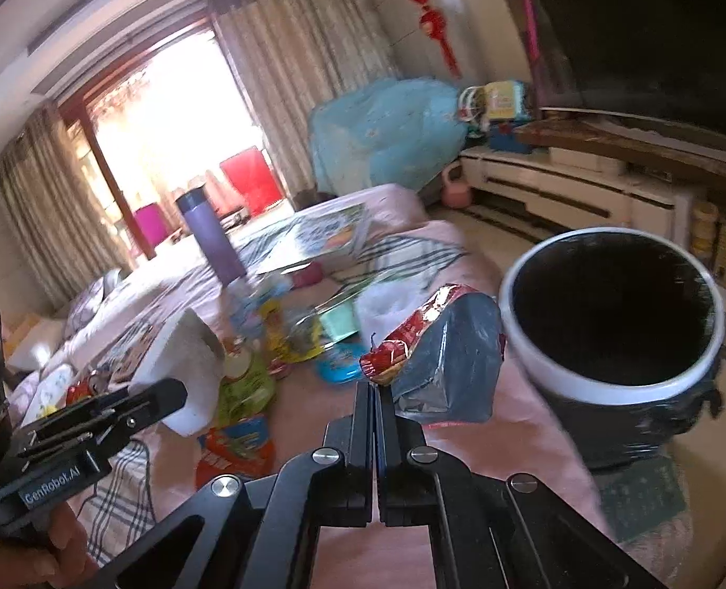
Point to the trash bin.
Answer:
[619,357]

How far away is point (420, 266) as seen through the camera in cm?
37.5

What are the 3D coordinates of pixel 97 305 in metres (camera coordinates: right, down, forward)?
(-1.837, 0.054, 1.689)

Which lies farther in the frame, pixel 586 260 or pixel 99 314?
pixel 99 314

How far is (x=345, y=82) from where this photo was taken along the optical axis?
84.43 inches

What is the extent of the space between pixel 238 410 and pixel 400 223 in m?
0.38

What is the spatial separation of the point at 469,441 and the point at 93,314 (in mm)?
2370

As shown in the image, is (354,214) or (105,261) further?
(105,261)

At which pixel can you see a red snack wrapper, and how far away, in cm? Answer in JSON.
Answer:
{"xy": [445, 357], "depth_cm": 10.3}

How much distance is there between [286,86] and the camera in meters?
2.04

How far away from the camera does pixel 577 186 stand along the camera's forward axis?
91.8 centimetres

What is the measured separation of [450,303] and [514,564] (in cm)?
8.2

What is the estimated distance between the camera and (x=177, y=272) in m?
1.50

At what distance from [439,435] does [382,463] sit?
139 millimetres

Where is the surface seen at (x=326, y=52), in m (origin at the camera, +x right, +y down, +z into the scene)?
(-0.281, -1.872, 1.983)

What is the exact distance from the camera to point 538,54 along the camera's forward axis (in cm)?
81.8

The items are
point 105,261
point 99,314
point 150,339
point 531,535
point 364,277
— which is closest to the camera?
point 531,535

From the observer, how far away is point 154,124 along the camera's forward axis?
106.51 inches

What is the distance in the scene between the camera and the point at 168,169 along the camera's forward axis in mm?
3049
